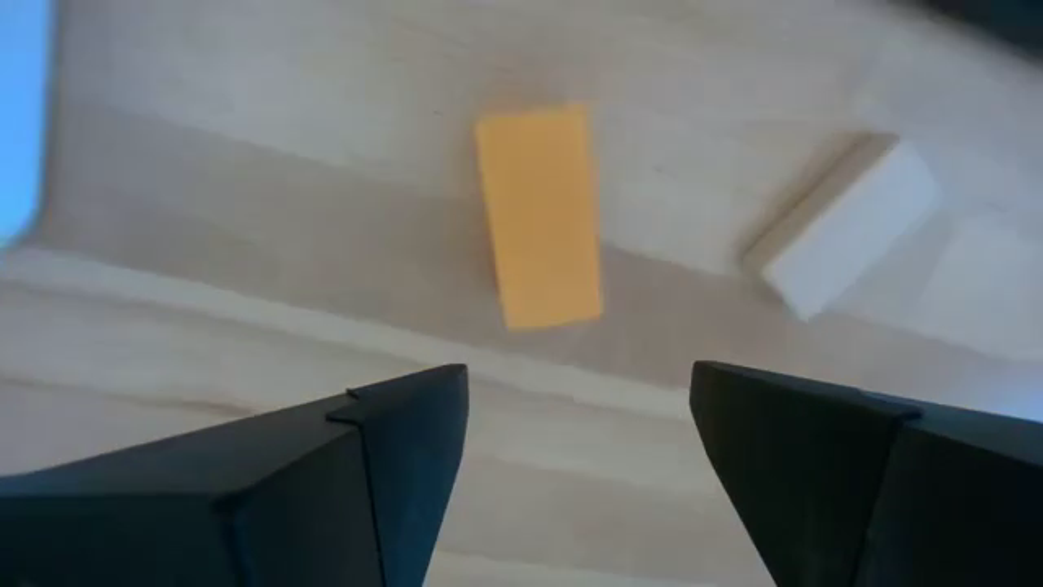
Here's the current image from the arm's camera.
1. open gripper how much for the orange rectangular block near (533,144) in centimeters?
3 cm
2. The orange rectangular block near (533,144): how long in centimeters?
6 cm
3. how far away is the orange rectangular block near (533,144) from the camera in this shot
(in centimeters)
14 cm
